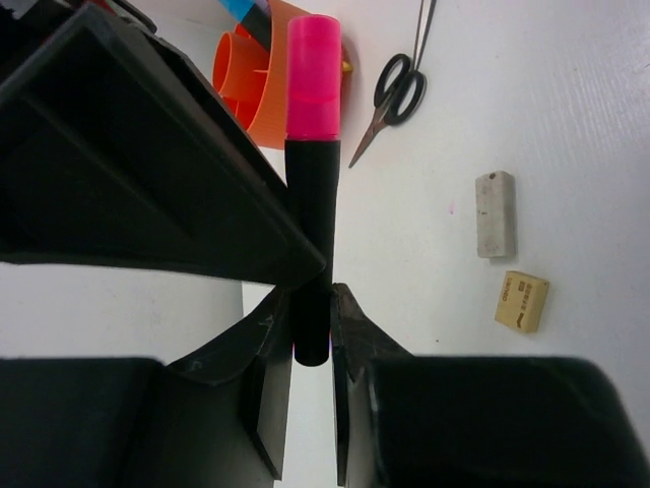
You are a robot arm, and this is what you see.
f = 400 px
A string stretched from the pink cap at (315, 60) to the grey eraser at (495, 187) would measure 182 millimeters.
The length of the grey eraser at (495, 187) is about 54 millimeters.
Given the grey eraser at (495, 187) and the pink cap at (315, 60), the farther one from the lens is the grey eraser.
